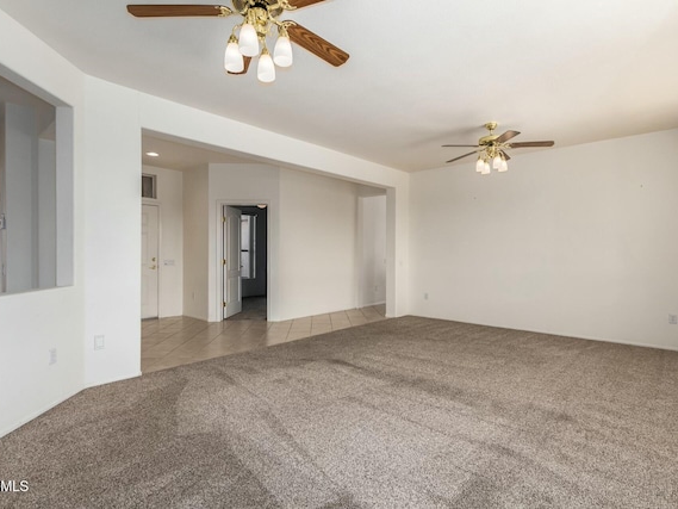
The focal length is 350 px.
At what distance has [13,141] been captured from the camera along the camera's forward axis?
3.47 metres

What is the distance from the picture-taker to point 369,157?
5.68 meters

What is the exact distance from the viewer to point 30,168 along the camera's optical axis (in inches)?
143

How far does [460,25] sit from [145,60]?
7.73ft

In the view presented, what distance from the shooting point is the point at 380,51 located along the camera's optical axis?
267cm

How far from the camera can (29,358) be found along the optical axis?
7.92 feet

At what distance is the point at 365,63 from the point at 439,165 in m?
3.71

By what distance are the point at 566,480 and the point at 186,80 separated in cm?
389

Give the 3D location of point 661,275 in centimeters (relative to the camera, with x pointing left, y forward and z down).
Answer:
(-399, 456, 27)

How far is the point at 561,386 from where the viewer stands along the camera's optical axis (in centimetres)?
326

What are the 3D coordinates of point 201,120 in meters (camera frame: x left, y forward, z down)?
(1.46, 3.70, -1.41)

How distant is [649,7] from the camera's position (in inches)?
87.5

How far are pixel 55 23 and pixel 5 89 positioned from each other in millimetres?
1469

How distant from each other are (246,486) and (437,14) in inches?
115

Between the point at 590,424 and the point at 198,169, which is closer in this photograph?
the point at 590,424

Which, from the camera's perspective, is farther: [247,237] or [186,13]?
[247,237]

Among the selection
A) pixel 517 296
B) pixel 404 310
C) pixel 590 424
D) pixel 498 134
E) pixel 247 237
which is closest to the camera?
pixel 590 424

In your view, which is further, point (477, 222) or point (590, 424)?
point (477, 222)

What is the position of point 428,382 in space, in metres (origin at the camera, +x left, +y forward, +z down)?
(-0.82, 3.31, 1.18)

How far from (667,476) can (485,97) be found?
312 cm

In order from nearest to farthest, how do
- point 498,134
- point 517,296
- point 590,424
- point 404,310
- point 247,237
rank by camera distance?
point 590,424
point 498,134
point 517,296
point 404,310
point 247,237

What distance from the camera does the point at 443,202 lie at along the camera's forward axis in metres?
6.44

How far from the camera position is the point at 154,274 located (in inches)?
247
